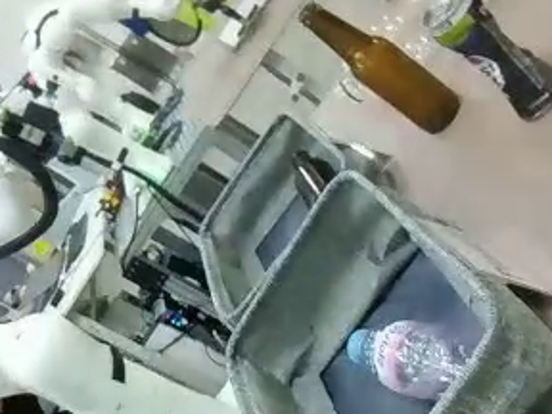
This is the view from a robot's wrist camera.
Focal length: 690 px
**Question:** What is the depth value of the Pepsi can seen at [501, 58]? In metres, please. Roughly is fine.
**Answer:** about 0.58 m

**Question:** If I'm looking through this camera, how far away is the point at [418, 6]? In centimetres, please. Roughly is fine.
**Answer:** about 96 cm

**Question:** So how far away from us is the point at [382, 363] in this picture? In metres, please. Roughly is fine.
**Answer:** about 0.51 m

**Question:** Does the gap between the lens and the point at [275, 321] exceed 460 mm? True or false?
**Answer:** true

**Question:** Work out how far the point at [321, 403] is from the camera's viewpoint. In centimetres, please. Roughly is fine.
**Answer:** about 63 cm

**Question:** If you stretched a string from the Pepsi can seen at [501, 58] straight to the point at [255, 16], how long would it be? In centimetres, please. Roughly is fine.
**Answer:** about 205 cm

